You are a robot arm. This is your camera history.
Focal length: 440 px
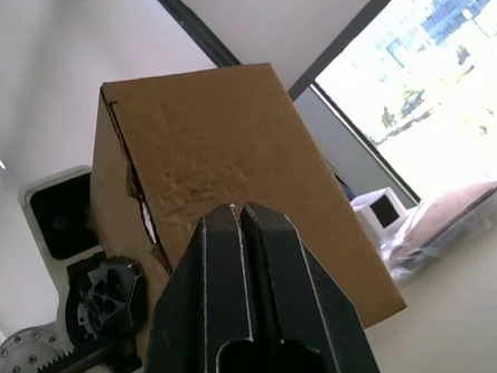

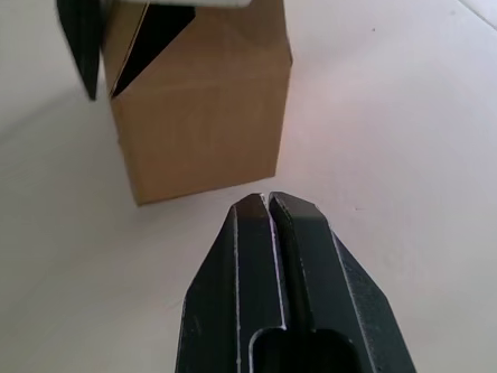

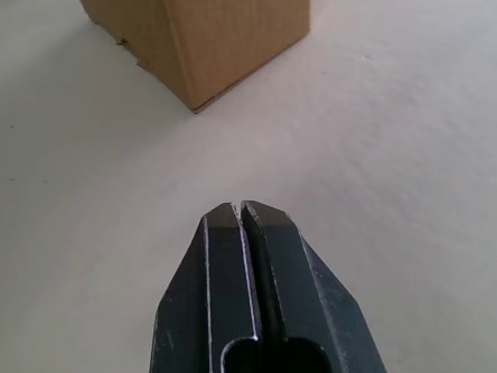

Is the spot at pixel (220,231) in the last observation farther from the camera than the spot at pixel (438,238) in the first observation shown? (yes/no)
no
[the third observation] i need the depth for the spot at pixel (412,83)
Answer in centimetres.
17.2 cm
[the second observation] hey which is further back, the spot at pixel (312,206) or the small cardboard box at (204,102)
the small cardboard box at (204,102)
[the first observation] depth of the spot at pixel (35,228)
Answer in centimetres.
21.0 cm
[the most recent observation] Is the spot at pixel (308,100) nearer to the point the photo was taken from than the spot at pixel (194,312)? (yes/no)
no
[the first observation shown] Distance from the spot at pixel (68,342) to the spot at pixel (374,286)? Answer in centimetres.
17.7 cm
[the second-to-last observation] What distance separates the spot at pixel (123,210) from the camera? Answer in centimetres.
19.4 cm
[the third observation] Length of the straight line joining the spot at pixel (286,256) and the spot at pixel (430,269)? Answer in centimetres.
8.0 cm
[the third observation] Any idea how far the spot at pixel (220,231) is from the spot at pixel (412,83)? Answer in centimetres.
12.6 cm
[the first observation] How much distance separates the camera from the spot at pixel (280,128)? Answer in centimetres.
14.0 cm
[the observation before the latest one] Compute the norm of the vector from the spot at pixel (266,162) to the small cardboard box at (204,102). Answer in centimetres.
5.2 cm
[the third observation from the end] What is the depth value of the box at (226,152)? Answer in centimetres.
13.0 cm
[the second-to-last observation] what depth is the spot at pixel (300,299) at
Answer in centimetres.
6.5 cm
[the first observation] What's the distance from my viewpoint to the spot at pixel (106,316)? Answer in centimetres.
19.2 cm
